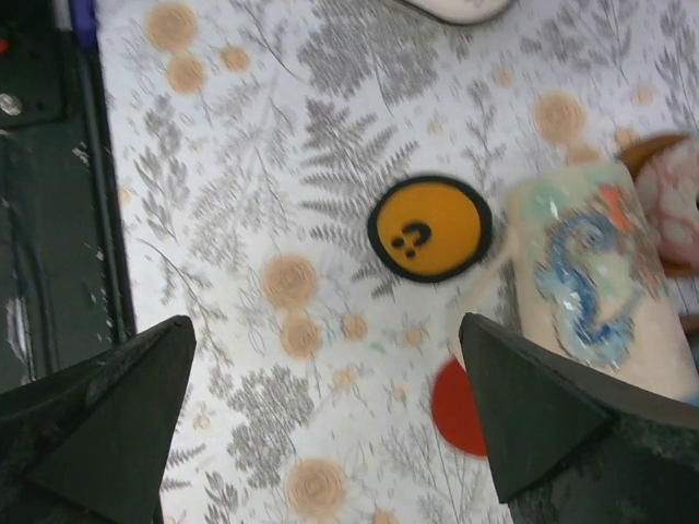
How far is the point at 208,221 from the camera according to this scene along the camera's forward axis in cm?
34.3

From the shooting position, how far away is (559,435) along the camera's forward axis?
8.8cm

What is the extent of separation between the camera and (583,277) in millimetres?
269

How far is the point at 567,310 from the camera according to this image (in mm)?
269

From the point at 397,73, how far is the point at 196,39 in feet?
0.51

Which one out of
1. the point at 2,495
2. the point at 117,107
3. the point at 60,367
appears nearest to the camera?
the point at 2,495

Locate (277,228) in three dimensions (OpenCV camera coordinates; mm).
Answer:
(-53, -24, 345)

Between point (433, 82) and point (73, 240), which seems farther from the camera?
point (433, 82)

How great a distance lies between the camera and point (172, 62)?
353 mm

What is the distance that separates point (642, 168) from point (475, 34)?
0.16m

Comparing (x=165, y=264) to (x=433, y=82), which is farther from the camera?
(x=433, y=82)

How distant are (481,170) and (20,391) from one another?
33.0 centimetres

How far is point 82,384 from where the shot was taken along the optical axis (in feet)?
0.28

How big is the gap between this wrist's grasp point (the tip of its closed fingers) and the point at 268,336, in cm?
19.8

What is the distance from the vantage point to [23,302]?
327mm

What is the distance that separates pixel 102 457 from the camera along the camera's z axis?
0.09 meters

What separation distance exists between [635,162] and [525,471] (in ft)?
1.07

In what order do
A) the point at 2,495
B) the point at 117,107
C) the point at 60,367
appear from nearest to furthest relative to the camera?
the point at 2,495 → the point at 60,367 → the point at 117,107

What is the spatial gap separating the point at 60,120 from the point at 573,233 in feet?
1.18

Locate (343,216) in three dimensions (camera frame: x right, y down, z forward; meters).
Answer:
(-0.005, -0.033, 0.349)

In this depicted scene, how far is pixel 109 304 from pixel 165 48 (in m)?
0.20

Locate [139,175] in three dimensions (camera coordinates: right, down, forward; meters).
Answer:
(-0.156, -0.064, 0.343)

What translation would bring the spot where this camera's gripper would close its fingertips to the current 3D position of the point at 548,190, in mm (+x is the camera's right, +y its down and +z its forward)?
(124, -62, 132)

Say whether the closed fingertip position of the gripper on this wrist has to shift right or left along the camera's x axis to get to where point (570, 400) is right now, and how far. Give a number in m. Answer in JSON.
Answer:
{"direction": "right", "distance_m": 0.046}

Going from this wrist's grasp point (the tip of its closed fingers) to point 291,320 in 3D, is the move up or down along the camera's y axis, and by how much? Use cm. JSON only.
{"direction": "down", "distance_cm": 2.2}

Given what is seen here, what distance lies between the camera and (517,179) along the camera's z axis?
36.0 centimetres

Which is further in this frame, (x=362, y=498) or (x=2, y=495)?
(x=362, y=498)
